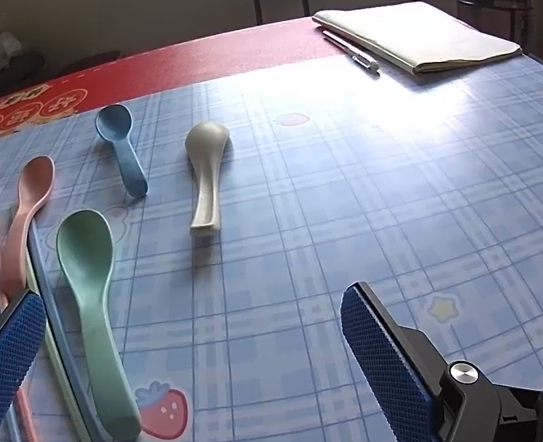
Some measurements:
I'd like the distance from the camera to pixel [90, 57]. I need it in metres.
The estimated depth of pixel [90, 57] from the camera is 1.162 m.
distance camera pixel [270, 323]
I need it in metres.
In camera coordinates, pixel [270, 323] has a depth of 0.184 m.
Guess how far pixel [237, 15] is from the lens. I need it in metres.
From where the picture was taken, pixel [237, 15] is about 1.190 m away.
